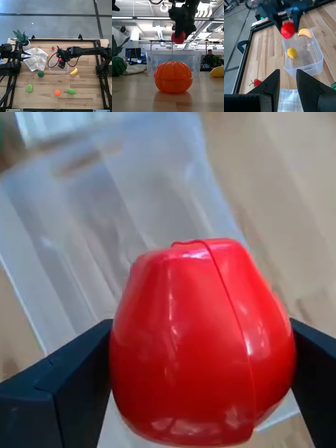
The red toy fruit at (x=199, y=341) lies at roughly 74 mm from the camera.
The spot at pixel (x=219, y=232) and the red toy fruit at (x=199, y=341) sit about 188 mm from each other.
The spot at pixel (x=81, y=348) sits 81 mm from the camera.
